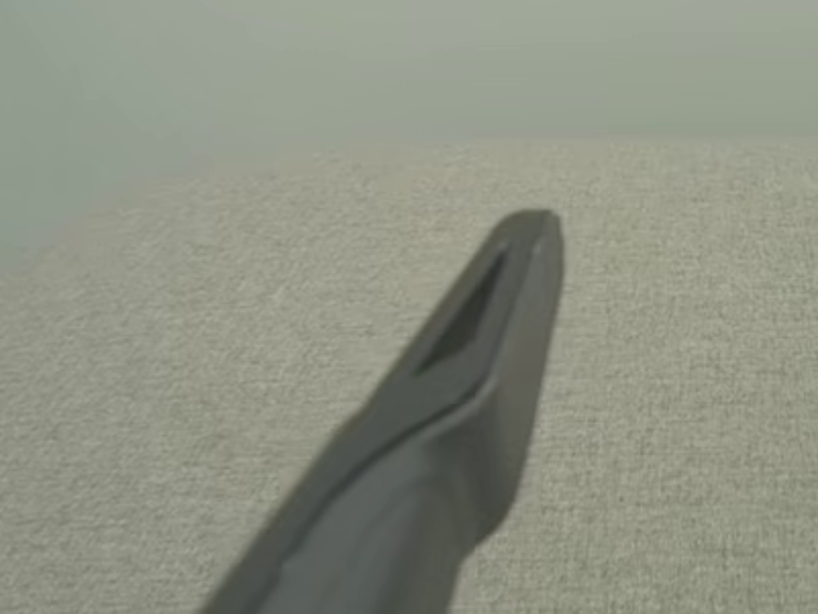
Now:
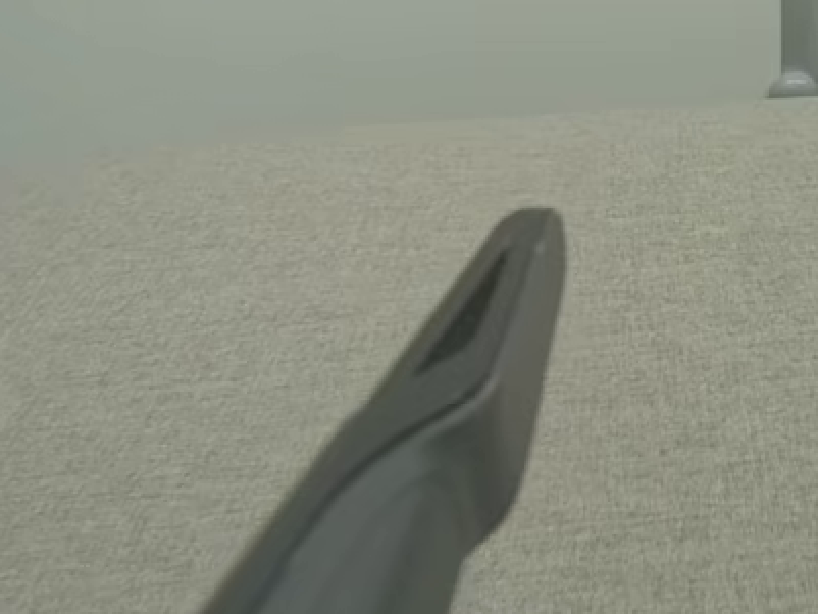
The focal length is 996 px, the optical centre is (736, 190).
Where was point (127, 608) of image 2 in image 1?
hidden
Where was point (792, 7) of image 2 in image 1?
out of view
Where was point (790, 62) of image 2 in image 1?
out of view
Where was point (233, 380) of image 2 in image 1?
hidden
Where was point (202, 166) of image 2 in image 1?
[419, 165]
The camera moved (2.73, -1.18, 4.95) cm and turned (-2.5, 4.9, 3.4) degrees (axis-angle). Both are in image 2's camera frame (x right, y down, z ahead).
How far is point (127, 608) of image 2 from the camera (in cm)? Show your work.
Match in image 1: hidden, so can't triangulate
Depth by eye ≈ 21.6 cm
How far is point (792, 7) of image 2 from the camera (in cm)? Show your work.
Match in image 1: out of view, so can't triangulate
Depth by eye ≈ 74.2 cm
